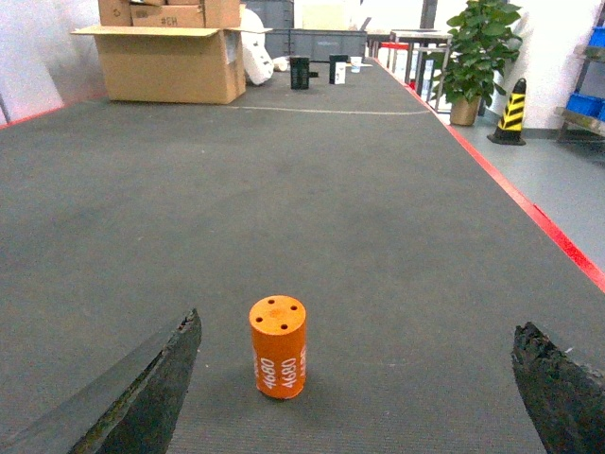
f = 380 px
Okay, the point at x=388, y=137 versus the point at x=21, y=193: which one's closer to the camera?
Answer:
the point at x=21, y=193
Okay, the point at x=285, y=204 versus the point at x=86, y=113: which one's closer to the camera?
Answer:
the point at x=285, y=204
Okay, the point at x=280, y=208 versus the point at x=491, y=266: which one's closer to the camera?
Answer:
the point at x=491, y=266
